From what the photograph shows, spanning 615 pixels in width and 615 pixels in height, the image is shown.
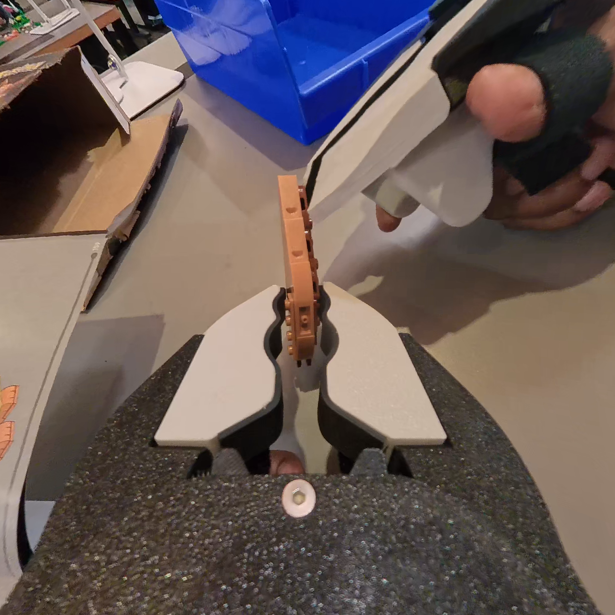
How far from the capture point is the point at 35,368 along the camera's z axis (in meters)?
0.117

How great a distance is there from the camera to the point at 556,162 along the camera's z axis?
0.110 meters

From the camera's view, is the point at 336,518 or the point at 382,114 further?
the point at 382,114

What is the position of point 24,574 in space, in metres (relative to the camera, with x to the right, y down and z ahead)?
(-0.045, 0.042, 0.043)

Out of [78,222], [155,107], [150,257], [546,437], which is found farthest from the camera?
[155,107]

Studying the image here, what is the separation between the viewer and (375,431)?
0.065 m

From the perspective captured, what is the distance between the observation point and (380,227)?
0.162 metres

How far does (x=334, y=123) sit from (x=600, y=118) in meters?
0.196

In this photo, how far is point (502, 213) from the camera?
15.2cm

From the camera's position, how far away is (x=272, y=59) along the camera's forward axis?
0.205 meters

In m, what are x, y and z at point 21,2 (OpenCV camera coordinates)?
(-1.397, -1.486, 1.333)

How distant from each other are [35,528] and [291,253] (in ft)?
0.616

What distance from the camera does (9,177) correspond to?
12.78 inches

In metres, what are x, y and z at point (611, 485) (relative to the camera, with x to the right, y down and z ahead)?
(0.125, 0.074, 0.119)

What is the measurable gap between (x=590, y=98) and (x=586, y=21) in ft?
0.101

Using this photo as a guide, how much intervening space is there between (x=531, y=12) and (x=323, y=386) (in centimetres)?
11.3

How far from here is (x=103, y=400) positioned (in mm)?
175

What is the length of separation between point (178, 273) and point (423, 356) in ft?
0.634

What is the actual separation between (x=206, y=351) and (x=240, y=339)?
0.011 m

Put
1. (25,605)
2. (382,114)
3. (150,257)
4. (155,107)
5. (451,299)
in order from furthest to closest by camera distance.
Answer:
(155,107) → (150,257) → (451,299) → (382,114) → (25,605)

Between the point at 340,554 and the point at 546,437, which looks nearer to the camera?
the point at 340,554

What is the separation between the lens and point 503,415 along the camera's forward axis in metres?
0.137
